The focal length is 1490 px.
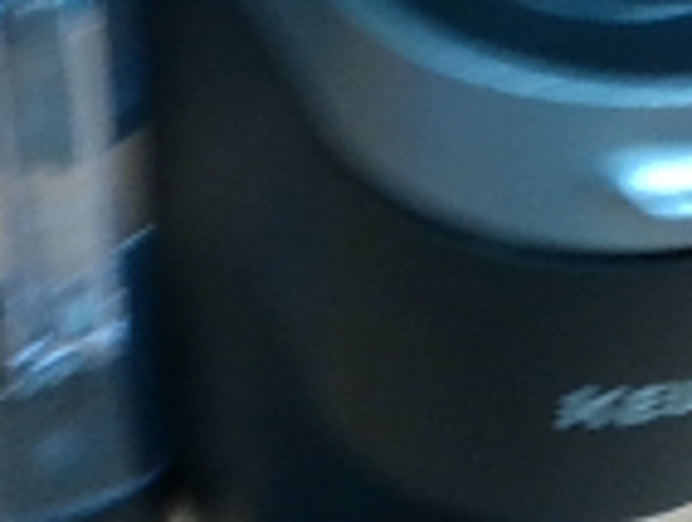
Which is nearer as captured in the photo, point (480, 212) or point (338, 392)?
point (480, 212)

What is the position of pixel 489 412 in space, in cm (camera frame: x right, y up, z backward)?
(2.8, -3.0, -29.7)

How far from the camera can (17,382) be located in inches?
18.85

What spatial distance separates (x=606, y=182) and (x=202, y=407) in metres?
0.25

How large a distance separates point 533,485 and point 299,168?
0.08 metres

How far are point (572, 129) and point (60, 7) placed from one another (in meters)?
0.14

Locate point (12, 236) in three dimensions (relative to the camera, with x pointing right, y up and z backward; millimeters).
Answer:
(-84, 6, -377)

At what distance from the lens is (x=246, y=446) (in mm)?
433

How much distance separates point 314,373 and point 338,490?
0.13 m

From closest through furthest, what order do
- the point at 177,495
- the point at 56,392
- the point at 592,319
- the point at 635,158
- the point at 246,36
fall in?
the point at 635,158, the point at 592,319, the point at 246,36, the point at 56,392, the point at 177,495

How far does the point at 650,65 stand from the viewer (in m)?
0.25

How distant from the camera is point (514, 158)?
9.92 inches

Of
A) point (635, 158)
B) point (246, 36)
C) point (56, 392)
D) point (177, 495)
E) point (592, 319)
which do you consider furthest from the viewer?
point (177, 495)

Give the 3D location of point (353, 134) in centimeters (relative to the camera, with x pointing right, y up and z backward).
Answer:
(0.1, 2.3, -27.5)

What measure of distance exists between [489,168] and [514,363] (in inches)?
1.87

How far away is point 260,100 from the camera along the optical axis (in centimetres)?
32.3

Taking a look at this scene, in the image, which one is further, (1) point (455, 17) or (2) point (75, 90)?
(2) point (75, 90)

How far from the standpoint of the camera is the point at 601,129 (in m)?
0.24

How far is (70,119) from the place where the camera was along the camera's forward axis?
0.36m

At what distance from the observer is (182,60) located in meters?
0.38

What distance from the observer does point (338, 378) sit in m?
0.32

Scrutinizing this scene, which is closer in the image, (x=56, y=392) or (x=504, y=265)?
(x=504, y=265)
